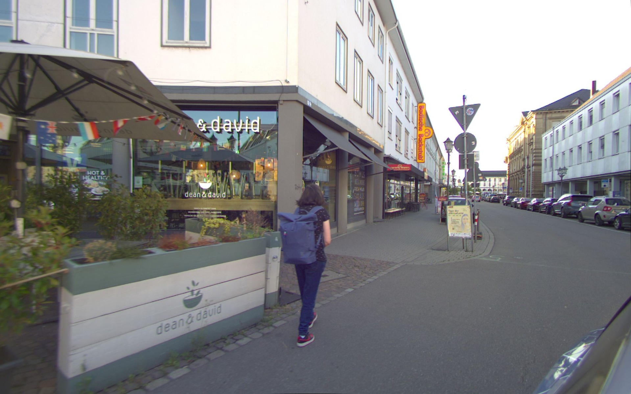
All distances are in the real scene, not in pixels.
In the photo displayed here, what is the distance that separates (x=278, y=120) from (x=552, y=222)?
1739 cm

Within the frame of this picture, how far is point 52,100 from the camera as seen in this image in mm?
4657

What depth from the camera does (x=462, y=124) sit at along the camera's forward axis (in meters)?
9.14

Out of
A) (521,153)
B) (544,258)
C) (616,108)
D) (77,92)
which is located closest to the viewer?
(77,92)

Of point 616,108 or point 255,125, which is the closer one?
point 255,125

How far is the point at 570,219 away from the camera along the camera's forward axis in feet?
68.0

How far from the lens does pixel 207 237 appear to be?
5172mm

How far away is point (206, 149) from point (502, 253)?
10.3 m

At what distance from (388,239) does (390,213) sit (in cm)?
1146

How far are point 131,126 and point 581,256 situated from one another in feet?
34.5

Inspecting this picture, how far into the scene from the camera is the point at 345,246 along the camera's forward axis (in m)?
9.06

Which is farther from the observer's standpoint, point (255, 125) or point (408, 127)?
point (408, 127)

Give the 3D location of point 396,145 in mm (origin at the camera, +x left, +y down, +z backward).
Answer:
(-6253, -3358, -23883)

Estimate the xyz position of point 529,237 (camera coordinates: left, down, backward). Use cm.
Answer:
(-782, 153, -1171)

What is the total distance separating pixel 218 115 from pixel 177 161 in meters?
6.21

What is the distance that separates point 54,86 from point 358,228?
1104cm

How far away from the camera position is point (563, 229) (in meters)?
14.7

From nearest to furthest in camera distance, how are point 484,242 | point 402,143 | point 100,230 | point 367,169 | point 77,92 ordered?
1. point 77,92
2. point 100,230
3. point 484,242
4. point 367,169
5. point 402,143

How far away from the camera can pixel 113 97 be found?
5.59 m

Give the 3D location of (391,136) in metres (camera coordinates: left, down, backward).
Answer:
(-5.27, -3.61, -21.38)

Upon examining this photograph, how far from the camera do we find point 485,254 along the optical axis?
27.1ft

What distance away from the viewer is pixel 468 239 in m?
11.2

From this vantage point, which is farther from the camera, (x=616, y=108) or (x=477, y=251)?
(x=616, y=108)
